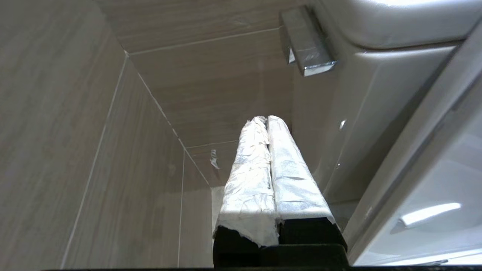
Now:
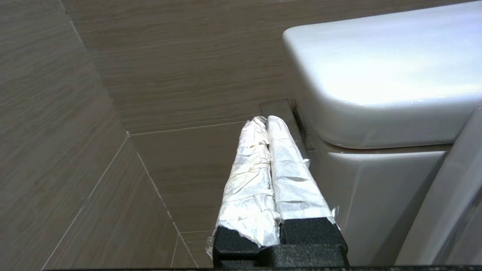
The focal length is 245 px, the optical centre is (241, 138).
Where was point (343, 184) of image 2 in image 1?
[361, 82]
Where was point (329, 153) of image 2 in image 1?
[353, 54]
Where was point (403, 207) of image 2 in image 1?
[407, 99]
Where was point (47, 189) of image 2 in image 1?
[72, 109]
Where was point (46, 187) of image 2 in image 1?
[70, 108]
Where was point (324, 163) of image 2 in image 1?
[347, 66]
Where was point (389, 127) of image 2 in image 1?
[413, 26]
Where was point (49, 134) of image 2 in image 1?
[58, 54]
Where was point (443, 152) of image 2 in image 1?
[453, 47]
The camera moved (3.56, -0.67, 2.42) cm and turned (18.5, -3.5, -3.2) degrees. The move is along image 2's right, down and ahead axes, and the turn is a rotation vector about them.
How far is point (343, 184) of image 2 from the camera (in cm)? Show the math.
In image 1: (361, 82)
Lens distortion: small
Corrected for the turn = (361, 82) rotated by (-18.5, 3.5, 3.2) degrees = (379, 169)
Disparity in x = 379 − 343 = 36 px
Pixels from centre = 379 − 241 = 138 px
Depth = (focal length × move right − pixels from centre × move ahead) / disparity = (245 × 3.56 − 138 × 2.42) / 36 = (872.2 − 333.96) / 36 = 538.24 / 36 = 15.0 cm
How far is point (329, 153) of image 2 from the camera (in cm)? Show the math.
In image 1: (353, 54)
Lens distortion: small
Corrected for the turn = (353, 54) rotated by (-18.5, 3.5, 3.2) degrees = (368, 141)
Disparity in x = 368 − 329 = 39 px
Pixels from centre = 368 − 241 = 127 px
Depth = (focal length × move right − pixels from centre × move ahead) / disparity = (245 × 3.56 − 127 × 2.42) / 39 = (872.2 − 307.34) / 39 = 564.86 / 39 = 14.5 cm
